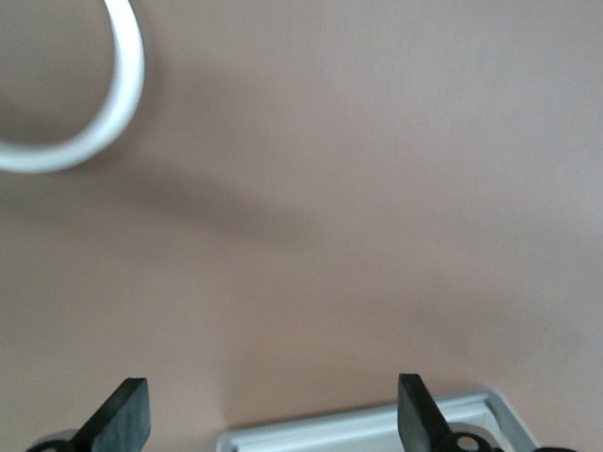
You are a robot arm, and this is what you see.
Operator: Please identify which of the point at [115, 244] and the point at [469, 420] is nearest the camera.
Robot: The point at [115, 244], by the look of it.
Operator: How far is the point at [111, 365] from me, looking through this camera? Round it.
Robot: 38 cm.
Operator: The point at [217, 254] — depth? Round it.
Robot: Around 35 cm.
